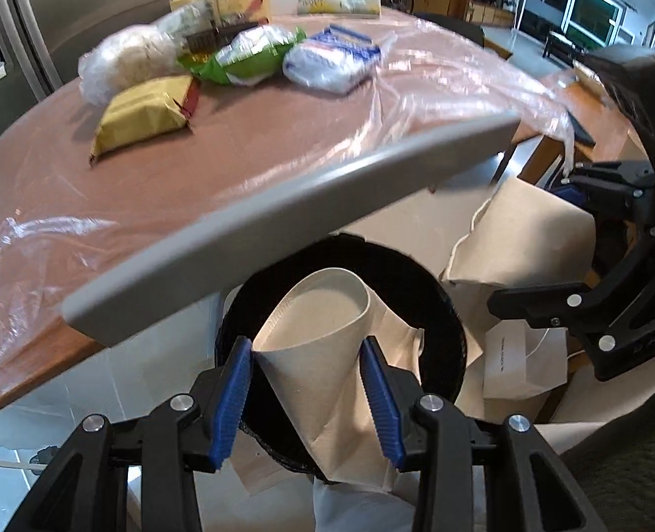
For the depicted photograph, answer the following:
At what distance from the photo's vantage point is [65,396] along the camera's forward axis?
0.69 metres

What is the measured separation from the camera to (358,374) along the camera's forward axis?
4.48 inches

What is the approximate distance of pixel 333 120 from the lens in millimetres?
176

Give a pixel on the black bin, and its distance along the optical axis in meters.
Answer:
[447,332], 0.282 meters

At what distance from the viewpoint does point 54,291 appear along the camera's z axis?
109 millimetres

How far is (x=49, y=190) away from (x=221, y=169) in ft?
0.47

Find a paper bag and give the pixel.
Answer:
(333, 342)

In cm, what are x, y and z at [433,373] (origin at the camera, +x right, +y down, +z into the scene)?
(11.0, 10.9, 28.6)

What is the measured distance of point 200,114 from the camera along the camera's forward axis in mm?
183

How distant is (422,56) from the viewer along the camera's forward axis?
25.5 cm

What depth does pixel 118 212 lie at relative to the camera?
0.444 ft

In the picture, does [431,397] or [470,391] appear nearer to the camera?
[431,397]

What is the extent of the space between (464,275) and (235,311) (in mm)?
212

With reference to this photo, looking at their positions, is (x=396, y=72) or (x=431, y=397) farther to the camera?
(x=396, y=72)

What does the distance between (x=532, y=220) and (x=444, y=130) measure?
69mm

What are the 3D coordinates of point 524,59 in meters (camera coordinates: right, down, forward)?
(2.405, -2.460, 2.423)

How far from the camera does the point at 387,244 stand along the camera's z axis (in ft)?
3.76

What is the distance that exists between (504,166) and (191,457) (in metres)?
1.70
